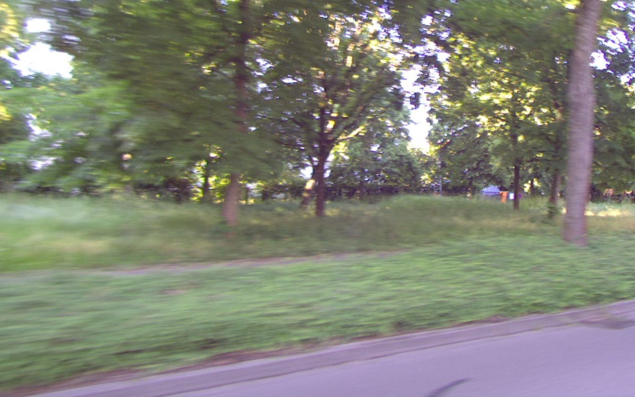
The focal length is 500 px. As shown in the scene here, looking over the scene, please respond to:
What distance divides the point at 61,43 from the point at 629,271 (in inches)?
386

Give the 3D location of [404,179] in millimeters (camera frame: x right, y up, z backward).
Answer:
(6611, 1369, -36723)

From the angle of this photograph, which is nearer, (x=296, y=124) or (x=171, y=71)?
(x=171, y=71)

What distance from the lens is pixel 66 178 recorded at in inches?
408

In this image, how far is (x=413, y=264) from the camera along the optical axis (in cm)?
655

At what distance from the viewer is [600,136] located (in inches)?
650

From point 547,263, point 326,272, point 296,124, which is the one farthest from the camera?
point 296,124

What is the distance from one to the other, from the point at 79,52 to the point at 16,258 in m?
3.51

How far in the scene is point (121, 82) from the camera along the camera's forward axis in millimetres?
9252

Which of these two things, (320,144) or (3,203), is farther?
(320,144)

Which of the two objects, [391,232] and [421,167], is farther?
[421,167]

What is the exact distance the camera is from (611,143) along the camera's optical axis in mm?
15959

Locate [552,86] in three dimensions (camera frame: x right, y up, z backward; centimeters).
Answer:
(858, 394, -1718)

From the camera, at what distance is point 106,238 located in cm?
1013

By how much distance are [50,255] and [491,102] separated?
15.2 m

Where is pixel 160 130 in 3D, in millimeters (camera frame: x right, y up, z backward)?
(-3084, 1312, -10343)

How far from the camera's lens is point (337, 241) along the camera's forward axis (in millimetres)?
11729

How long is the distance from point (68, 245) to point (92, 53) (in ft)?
11.1

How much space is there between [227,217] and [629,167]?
1471 cm

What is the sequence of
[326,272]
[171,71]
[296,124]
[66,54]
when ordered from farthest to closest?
[296,124]
[171,71]
[66,54]
[326,272]

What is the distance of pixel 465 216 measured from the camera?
652 inches

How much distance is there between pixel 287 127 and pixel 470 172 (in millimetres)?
18088

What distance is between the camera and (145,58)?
360 inches
